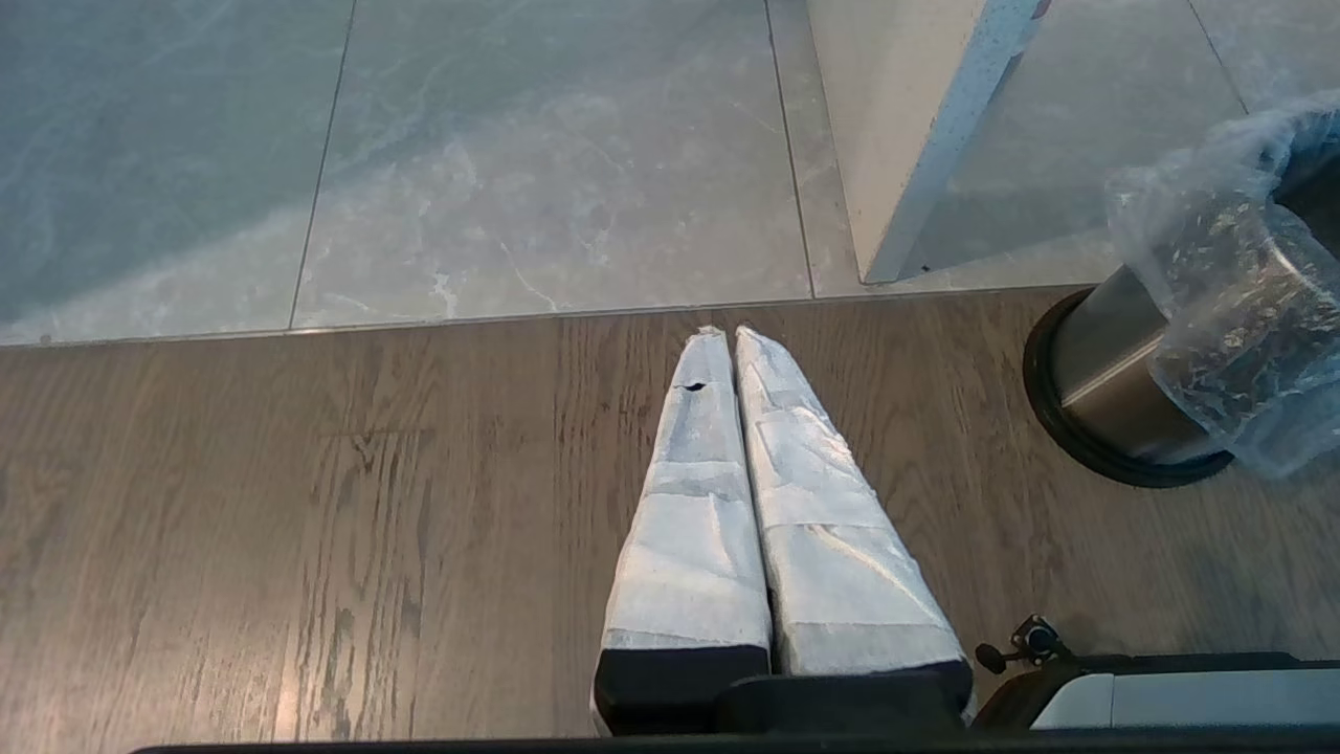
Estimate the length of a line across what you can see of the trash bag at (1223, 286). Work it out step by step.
Real size ≈ 24.0 cm
Opposite edges: (1223, 124), (1223, 445)
Size in the image = 445 - 124 = 321 px
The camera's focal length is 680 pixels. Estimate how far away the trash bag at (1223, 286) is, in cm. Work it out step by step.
Depth = focal length * real size / size in the image = 680 * 24.0 / 321 = 50.8 cm
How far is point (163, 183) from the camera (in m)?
0.891
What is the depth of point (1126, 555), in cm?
67.8
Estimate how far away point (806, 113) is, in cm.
92.2
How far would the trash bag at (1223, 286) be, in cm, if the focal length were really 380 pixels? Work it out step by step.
Depth = focal length * real size / size in the image = 380 * 24.0 / 321 = 28.4 cm
